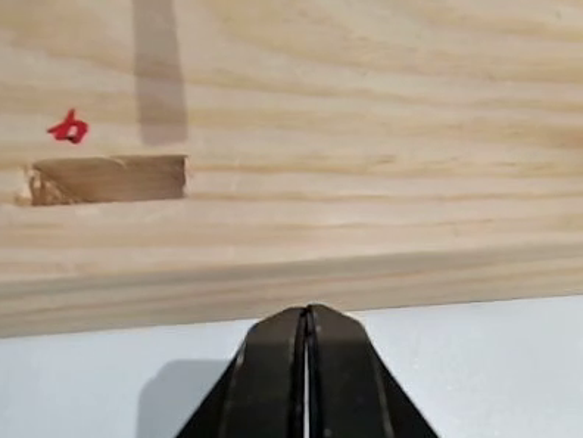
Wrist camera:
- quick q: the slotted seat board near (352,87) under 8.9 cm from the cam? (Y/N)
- N
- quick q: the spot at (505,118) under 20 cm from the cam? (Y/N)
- Y
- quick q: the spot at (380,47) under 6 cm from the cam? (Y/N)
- N
